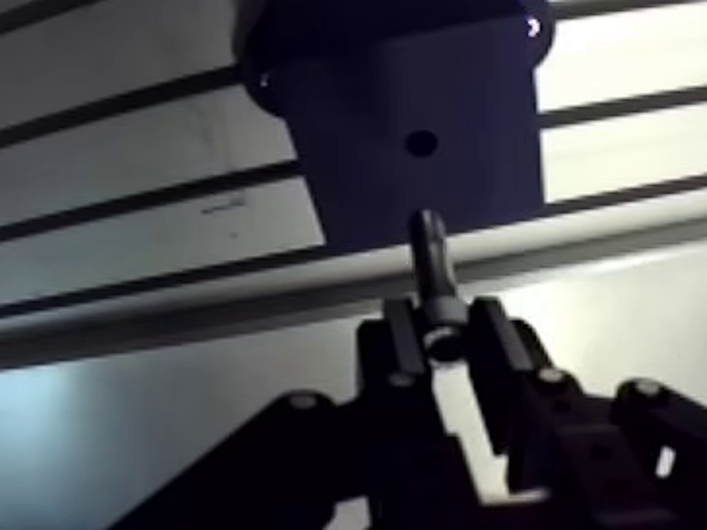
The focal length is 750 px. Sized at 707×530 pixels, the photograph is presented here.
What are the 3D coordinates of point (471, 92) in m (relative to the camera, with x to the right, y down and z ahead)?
(0.034, -0.050, 0.210)

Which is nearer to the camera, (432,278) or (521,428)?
(521,428)

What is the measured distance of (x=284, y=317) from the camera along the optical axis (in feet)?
1.198

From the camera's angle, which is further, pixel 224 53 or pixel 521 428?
pixel 224 53

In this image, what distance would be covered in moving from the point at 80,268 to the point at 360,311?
0.139 meters

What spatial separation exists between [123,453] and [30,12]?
290 mm

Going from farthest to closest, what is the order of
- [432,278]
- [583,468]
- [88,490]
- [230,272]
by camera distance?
1. [88,490]
2. [230,272]
3. [432,278]
4. [583,468]

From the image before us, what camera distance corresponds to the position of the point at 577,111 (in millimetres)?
303

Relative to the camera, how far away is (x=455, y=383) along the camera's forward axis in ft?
1.350

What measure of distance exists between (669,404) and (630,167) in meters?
0.213

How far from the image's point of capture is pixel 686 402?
129 millimetres

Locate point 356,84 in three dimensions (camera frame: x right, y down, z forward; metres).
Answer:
(0.001, -0.051, 0.207)

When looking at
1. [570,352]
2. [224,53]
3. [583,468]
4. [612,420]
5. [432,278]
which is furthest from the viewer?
[570,352]

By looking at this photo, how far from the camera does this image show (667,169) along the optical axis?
0.319 m

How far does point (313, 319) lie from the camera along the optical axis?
1.194 feet

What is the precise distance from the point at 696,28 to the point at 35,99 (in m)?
0.272

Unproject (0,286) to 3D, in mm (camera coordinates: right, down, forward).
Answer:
(-181, 12, 355)

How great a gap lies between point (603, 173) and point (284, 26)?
0.561 ft

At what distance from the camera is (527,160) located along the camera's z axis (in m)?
0.228

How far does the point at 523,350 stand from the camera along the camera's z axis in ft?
0.498

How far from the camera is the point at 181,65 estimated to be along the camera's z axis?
0.901 ft

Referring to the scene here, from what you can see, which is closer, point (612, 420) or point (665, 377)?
point (612, 420)

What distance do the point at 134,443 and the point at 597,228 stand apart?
0.980ft
